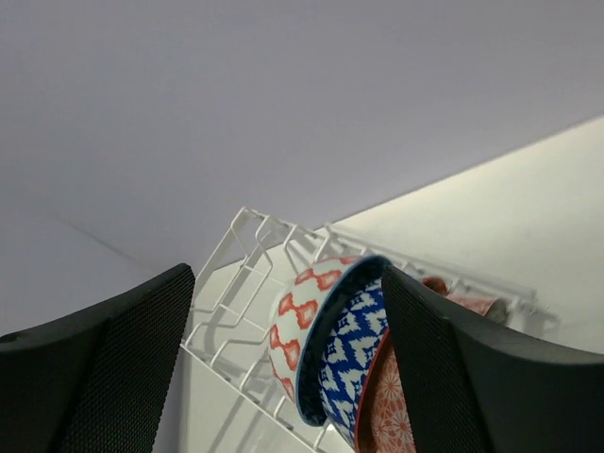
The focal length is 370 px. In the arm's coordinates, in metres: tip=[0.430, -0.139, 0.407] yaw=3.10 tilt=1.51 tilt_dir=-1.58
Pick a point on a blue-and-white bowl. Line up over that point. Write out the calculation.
Blue-and-white bowl: pixel (350, 359)
Spot straight below the gripper: (343, 327)
Gap right in the picture ≈ 0.004 m
Gap up in the picture ≈ -0.017 m
Picture right, in the arm's axes = (cos(yaw), sin(yaw)) = (cos(3.10), sin(3.10)) = (-0.999, 0.042)
Picture up, in the arm's axes = (-sin(yaw), cos(yaw)) = (-0.042, -0.999)
Move = gap right × picture right + gap up × picture up = 0.004 × (-0.999, 0.042) + (-0.017) × (-0.042, -0.999) = (-0.003, 0.017) m
Goal = tip + move = (0.430, -0.139) + (-0.003, 0.017) = (0.427, -0.122) m
Distance to move = √((-0.003)² + 0.017²) = 0.017 m
Already lined up (within 0.02 m)? 0.017 < 0.02, so yes
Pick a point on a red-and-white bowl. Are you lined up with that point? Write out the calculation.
Red-and-white bowl: pixel (291, 326)
Spot straight below the gripper: (343, 327)
Gap right in the picture ≈ -0.029 m
Gap up in the picture ≈ 0.004 m
Picture right, in the arm's axes = (cos(yaw), sin(yaw)) = (cos(3.10), sin(3.10)) = (-0.999, 0.042)
Picture up, in the arm's axes = (-sin(yaw), cos(yaw)) = (-0.042, -0.999)
Move = gap right × picture right + gap up × picture up = -0.029 × (-0.999, 0.042) + 0.004 × (-0.042, -0.999) = (0.029, -0.005) m
Goal = tip + move = (0.430, -0.139) + (0.029, -0.005) = (0.459, -0.144) m
Distance to move = √(0.029² + (-0.005)²) = 0.029 m
Lined up (within 0.02 m)? 0.029 ≥ 0.02, so no
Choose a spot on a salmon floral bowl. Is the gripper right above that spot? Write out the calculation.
Salmon floral bowl: pixel (385, 421)
Spot straight below the gripper: (343, 327)
Gap right in the picture ≈ 0.015 m
Gap up in the picture ≈ -0.044 m
Picture right, in the arm's axes = (cos(yaw), sin(yaw)) = (cos(3.10), sin(3.10)) = (-0.999, 0.042)
Picture up, in the arm's axes = (-sin(yaw), cos(yaw)) = (-0.042, -0.999)
Move = gap right × picture right + gap up × picture up = 0.015 × (-0.999, 0.042) + (-0.044) × (-0.042, -0.999) = (-0.013, 0.045) m
Goal = tip + move = (0.430, -0.139) + (-0.013, 0.045) = (0.417, -0.094) m
Distance to move = √((-0.013)² + 0.045²) = 0.047 m
Lined up (within 0.02 m)? 0.047 ≥ 0.02, so no
